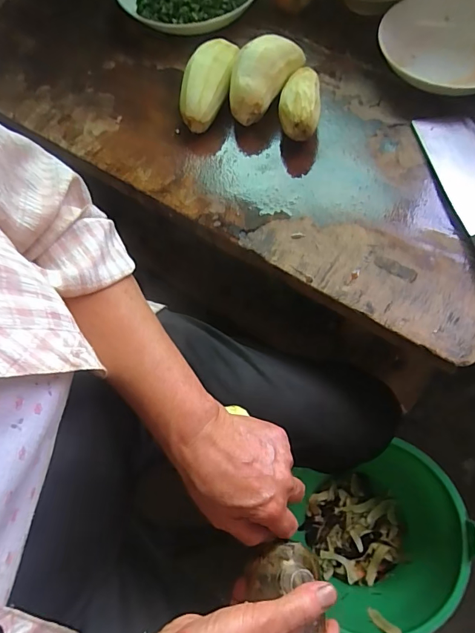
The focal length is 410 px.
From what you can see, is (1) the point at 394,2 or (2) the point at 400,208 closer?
(2) the point at 400,208

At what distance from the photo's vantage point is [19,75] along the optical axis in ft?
1.91

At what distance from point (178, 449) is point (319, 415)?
0.17m

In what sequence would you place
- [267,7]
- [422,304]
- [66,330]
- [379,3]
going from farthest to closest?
[267,7] > [379,3] > [422,304] > [66,330]

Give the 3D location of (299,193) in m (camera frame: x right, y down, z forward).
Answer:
(0.069, -0.135, 0.445)

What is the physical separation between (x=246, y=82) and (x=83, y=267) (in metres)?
0.31

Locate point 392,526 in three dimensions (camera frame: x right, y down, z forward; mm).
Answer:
(300, 407, 753)

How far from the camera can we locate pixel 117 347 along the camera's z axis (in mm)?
290

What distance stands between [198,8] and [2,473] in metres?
0.62

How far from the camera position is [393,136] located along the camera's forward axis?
46.7cm

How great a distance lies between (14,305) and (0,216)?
7.2 cm

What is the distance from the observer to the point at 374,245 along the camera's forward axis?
409 mm

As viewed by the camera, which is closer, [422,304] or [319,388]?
[422,304]

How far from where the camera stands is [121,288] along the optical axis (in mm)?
301

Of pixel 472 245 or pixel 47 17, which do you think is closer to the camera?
pixel 472 245

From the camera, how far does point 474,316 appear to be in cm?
36.8

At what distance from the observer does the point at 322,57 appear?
54.9cm

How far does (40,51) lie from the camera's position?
60.9 centimetres

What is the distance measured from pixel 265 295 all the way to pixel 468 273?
1.349 feet

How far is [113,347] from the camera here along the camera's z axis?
290 mm

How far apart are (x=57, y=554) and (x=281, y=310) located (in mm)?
556

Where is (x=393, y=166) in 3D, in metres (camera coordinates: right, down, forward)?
(0.176, -0.168, 0.450)

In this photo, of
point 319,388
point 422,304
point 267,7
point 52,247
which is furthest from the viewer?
point 267,7
